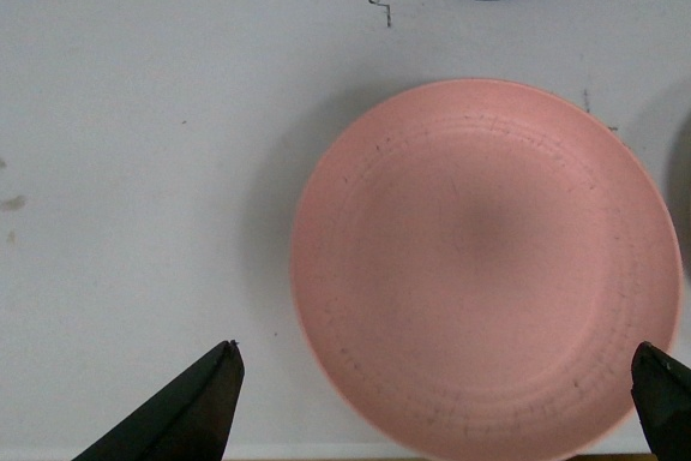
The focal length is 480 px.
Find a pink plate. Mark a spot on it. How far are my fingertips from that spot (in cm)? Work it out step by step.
Where the fingertips would meet: pixel (425, 345), depth ≈ 10.2 cm
Pink plate: pixel (486, 275), depth ≈ 29.6 cm
Forward = object depth - fingertip depth = 29.6 - 10.2 = 19.4 cm
Right of the fingertips ≈ 5.5 cm
Down from the fingertips ≈ -0.2 cm
Total distance = √(forward² + right² + down²) = √(19.4² + 5.5² + (-0.2)²) = 20.2 cm
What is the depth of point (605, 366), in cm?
27.9
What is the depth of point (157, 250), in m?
0.292
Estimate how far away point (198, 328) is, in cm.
28.2
